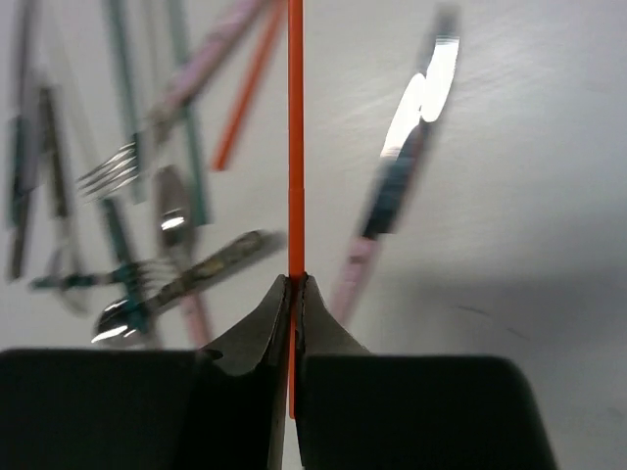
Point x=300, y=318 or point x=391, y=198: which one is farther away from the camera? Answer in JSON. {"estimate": "point x=391, y=198"}
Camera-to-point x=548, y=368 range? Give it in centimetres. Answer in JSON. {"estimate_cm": 18.8}
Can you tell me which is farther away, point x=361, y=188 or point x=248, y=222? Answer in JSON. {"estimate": "point x=248, y=222"}
